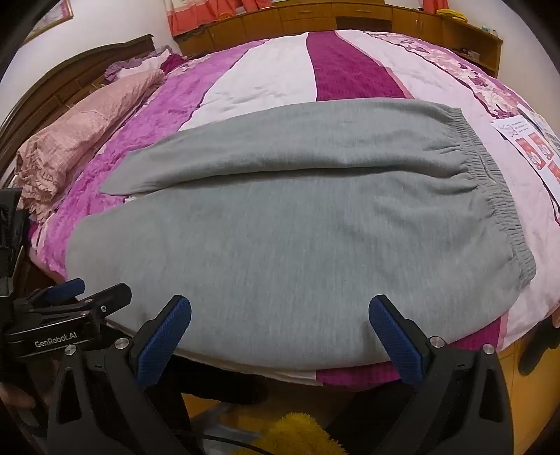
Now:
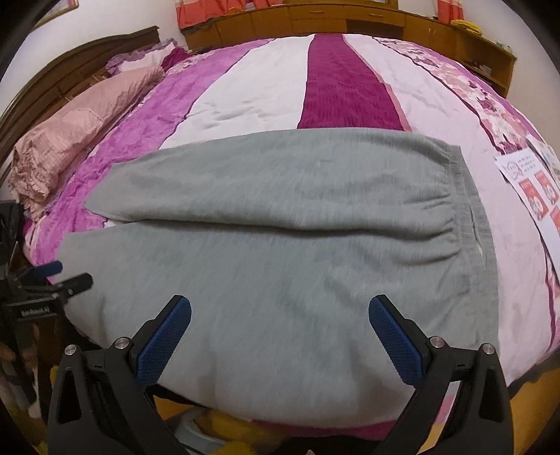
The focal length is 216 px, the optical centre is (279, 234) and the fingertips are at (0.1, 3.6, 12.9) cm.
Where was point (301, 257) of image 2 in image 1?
[348, 191]
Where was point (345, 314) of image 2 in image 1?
[400, 233]
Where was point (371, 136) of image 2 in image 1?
[383, 103]
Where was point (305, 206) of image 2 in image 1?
[342, 151]
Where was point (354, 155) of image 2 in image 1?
[373, 117]
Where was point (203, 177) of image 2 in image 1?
[232, 143]
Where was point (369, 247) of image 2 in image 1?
[405, 180]
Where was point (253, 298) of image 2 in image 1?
[307, 231]
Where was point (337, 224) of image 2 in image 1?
[375, 161]
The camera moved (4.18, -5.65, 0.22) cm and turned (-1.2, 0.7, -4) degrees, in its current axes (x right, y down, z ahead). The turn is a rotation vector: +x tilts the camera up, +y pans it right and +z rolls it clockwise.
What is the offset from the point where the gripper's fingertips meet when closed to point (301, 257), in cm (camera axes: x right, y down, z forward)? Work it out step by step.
Same point in image 1: (348, 191)
Lens distortion: small
Without the rotation = (348, 191) rotated by (1.2, -0.7, 4) degrees = (348, 191)
Disparity in y = 191 - 257 = -66 px
Pixels from centre = 191 - 234 = -43 px
Depth = (focal length * move down - pixels from centre * move ahead) / disparity = (216 * (-5.65) - (-43) * 0.22) / (-66) = (-1220.4 - (-9.46)) / (-66) = -1210.94 / (-66) = 18.3 cm
Right of the camera = (x - centre x) * depth / focal length = (301 - 279) * 18.3 / 216 = 1.9 cm
Down from the camera = (y - centre y) * depth / focal length = (257 - 234) * 18.3 / 216 = 1.9 cm
From the fingertips = (right, down, depth) - fingertips = (1.9, 1.9, 18.3) - (0.1, 3.6, 12.9) = (1.8, -1.7, 5.4) cm
Between the fingers? no
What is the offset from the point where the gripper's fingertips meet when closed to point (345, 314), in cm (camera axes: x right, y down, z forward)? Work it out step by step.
Same point in image 1: (400, 233)
Lens distortion: too large to triangulate
Estimated depth ≈ 14.8 cm
Right of the camera ≈ 4.9 cm
Down from the camera ≈ 5.9 cm
From the fingertips = (right, down, depth) - fingertips = (4.9, 5.9, 14.8) - (0.1, 3.6, 12.9) = (4.8, 2.3, 1.9) cm
Between the fingers? no
